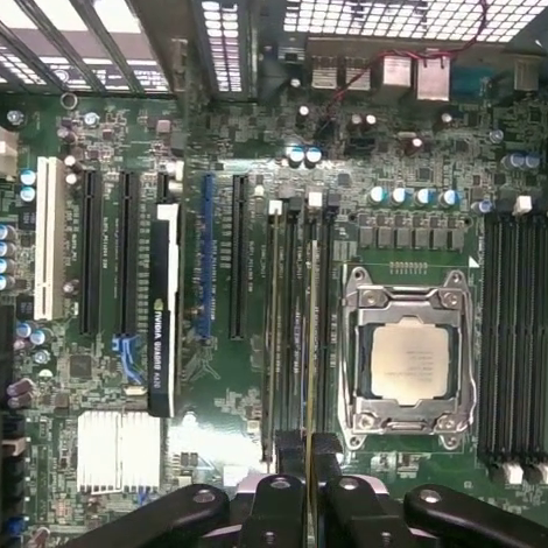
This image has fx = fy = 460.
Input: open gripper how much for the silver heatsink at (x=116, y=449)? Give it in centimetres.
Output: 4.4
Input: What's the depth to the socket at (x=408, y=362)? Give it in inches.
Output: 10.1
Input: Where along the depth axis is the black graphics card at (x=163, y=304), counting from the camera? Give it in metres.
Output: 0.188
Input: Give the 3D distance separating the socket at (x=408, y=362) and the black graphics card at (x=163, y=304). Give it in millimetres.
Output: 142
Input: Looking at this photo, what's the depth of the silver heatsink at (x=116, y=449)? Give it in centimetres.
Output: 24.7
